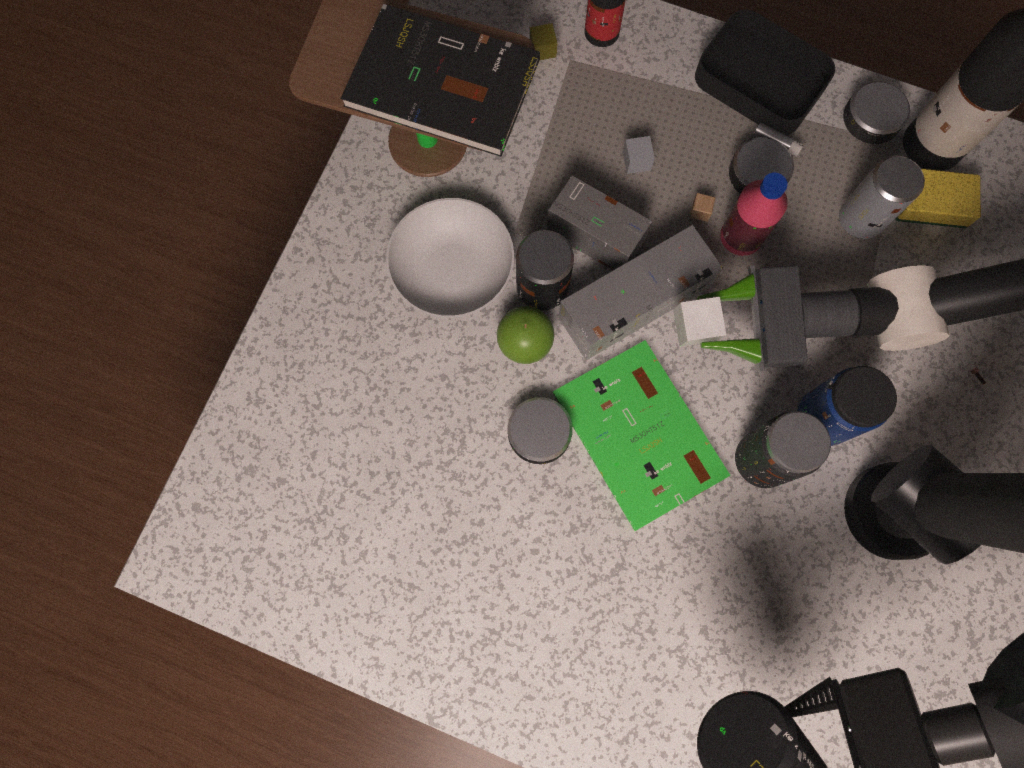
Q1. Between the bottle at pixel (755, 215) and the cube at pixel (699, 321), how far is it, in meters? Roughly is fine. Just the number.
A1. 0.17

Q2. Tell me which of the spot at (875, 67) and the cube at pixel (699, 321) sits nearer to the lens.
A2. cube at pixel (699, 321)

Q3. Please tell me the depth of the jar at pixel (783, 450) as seen from the camera. In meters, please. Roughly is fine. Just the number.
A3. 0.93

Q4. The spot at (538, 274) — depth, in meters? Roughly is fine. Just the number.
A4. 1.02

Q5. Work out how far the bottle at pixel (755, 215) is from the camera's viewpoint. In meters, please. Roughly is fine. Just the number.
A5. 1.03

Q6. Range to the spot at (561, 574), in meters? Roughly is fine. Just the number.
A6. 1.04

